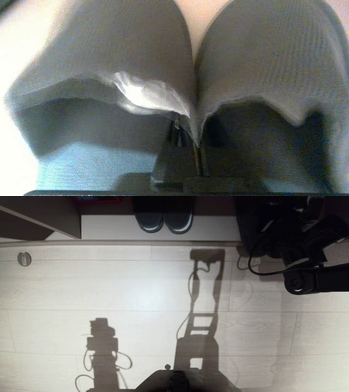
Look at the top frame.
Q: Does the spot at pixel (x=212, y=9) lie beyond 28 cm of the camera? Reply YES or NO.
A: NO
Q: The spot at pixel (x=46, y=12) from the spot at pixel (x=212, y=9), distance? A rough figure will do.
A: 16 cm
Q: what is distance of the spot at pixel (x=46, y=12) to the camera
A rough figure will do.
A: 17 cm
